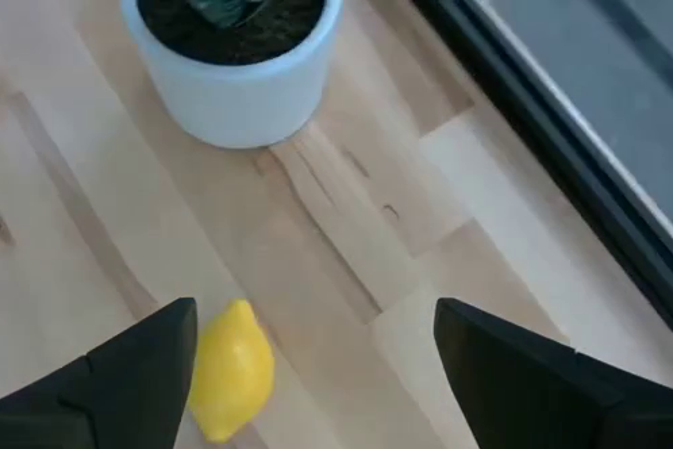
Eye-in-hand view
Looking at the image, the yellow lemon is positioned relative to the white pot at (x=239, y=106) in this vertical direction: down.
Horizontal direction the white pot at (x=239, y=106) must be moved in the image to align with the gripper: right.
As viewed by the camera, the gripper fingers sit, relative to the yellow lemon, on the right.
